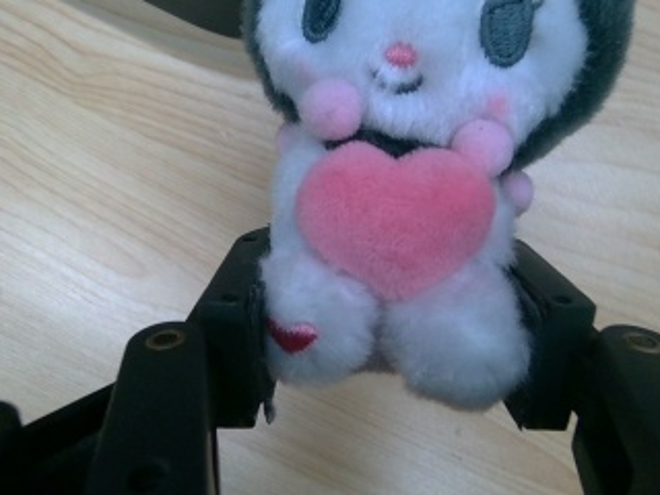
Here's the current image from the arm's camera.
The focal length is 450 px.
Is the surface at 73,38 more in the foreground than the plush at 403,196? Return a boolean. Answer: false
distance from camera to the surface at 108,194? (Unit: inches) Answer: approximately 6.8 in
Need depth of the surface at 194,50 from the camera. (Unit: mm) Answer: approximately 174 mm
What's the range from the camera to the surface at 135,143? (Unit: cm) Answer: approximately 17.3 cm
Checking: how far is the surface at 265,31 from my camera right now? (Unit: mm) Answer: approximately 64 mm
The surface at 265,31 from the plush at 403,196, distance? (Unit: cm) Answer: approximately 3.1 cm
